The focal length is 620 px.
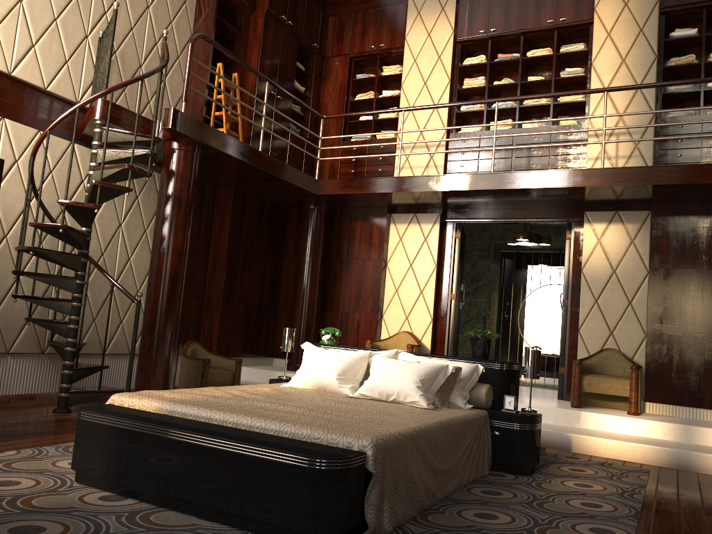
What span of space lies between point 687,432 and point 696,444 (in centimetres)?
10

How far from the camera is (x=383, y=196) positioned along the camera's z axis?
254 inches

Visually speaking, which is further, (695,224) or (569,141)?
(569,141)

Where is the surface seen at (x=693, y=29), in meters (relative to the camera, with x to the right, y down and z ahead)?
(3.28, -2.31, 6.00)

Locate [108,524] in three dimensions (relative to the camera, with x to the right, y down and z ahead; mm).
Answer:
(-897, 935, 2238)

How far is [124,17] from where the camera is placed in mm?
5613

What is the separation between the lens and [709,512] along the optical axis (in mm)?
3222

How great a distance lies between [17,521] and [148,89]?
15.1ft

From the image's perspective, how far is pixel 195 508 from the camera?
2.42m

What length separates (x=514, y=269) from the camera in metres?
8.25

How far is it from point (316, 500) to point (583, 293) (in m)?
4.53

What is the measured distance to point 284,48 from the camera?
7.11 meters

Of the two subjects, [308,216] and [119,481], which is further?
[308,216]

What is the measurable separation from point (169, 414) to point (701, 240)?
4.85 m

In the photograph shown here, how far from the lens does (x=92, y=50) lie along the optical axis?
5.32 m

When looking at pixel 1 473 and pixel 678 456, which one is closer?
pixel 1 473

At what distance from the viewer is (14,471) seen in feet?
9.30

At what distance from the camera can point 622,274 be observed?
5.84 metres

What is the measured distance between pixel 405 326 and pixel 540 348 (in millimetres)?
2218

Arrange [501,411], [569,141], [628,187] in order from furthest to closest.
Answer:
[569,141] > [628,187] > [501,411]

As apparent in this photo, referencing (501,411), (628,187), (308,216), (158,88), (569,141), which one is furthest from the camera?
(308,216)

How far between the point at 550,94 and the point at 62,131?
431 centimetres

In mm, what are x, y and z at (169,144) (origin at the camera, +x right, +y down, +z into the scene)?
(-1536, -1010, 5072)
